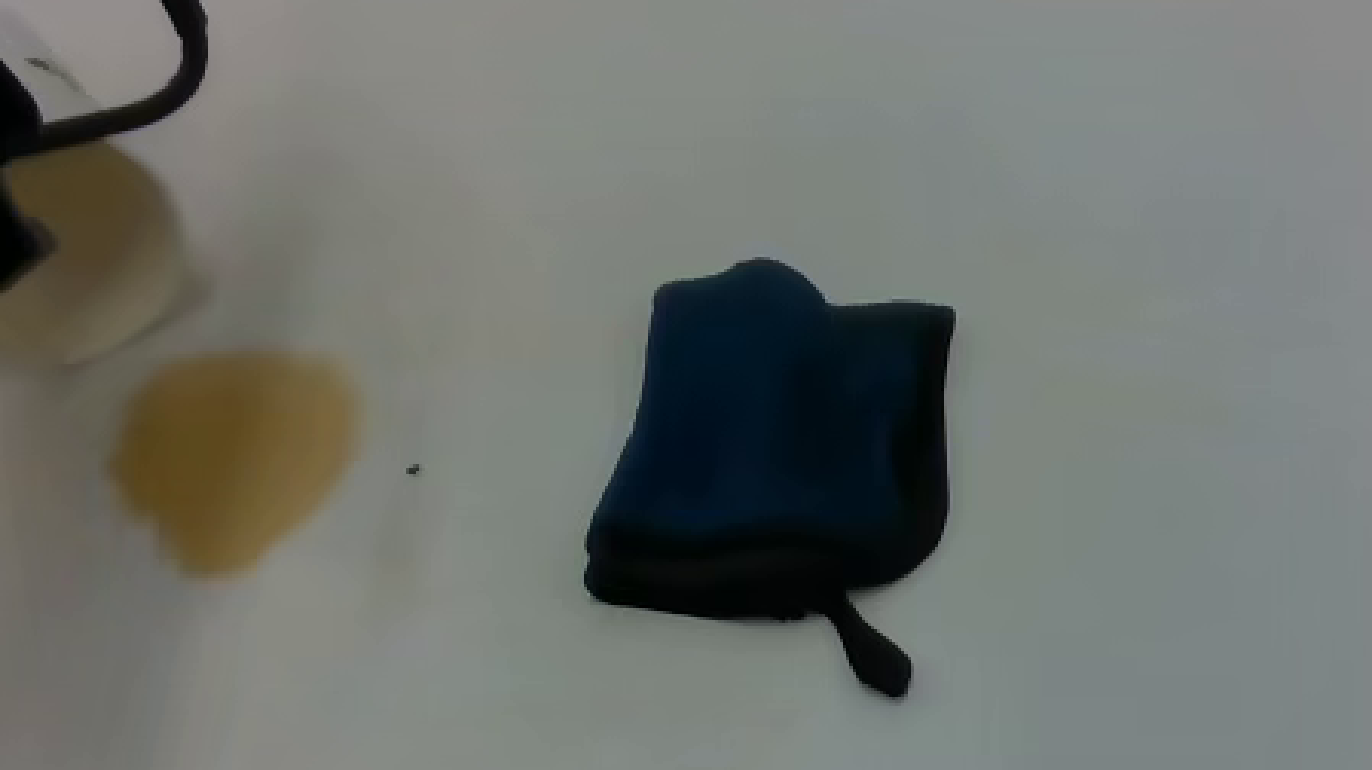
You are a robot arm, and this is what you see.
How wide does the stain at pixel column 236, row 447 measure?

Roughly 7.9 centimeters.

